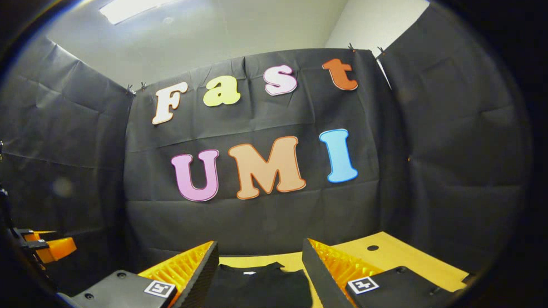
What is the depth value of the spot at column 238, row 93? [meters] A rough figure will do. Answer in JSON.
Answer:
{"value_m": 1.00}
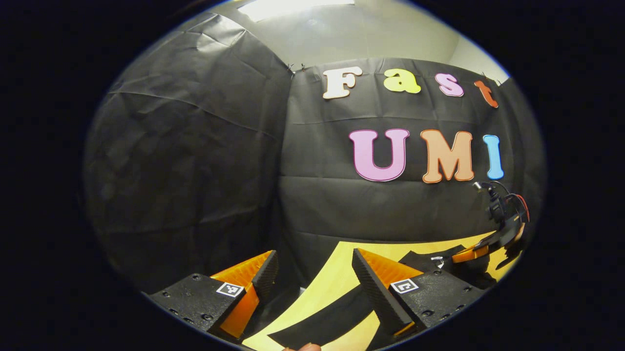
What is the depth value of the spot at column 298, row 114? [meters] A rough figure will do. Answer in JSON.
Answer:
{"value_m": 0.95}
